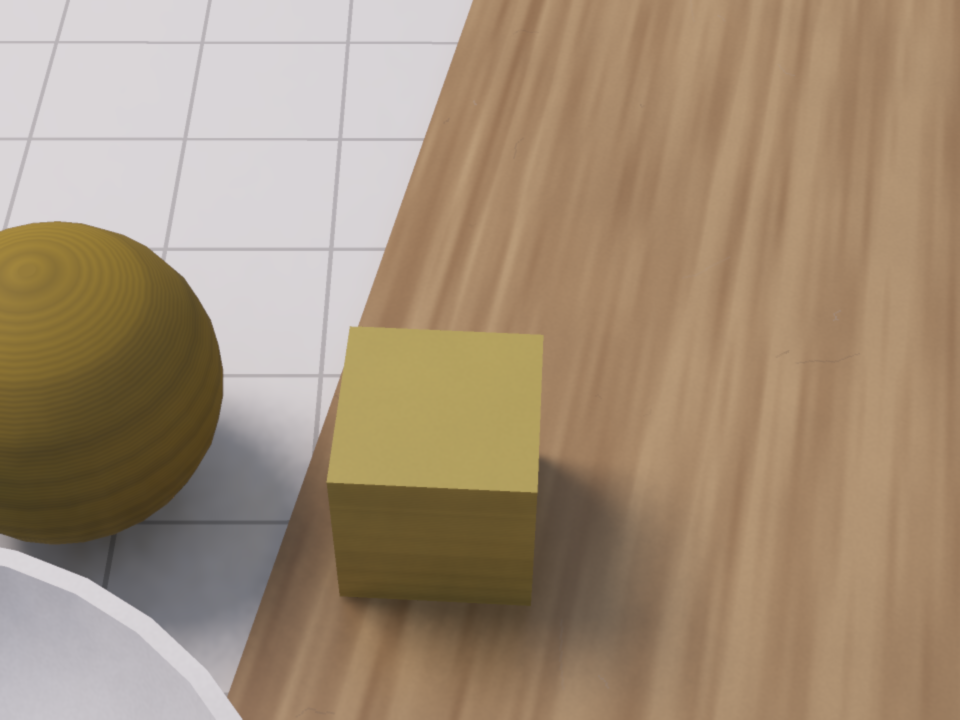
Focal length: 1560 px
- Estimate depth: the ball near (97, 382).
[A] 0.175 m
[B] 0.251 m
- B
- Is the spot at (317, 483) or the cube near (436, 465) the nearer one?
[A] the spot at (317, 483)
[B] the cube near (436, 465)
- B
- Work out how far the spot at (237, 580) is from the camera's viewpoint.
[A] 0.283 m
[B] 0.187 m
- A
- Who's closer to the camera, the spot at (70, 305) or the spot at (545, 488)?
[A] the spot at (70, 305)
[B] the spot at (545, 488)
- A
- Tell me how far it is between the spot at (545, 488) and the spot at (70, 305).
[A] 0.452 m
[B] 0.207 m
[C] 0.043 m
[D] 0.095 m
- D
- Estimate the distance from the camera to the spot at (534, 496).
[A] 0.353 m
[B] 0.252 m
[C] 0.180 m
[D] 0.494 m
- B
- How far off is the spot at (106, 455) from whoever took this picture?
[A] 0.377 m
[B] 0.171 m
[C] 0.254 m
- C
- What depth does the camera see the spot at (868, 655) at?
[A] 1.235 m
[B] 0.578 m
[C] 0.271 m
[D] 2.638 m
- C
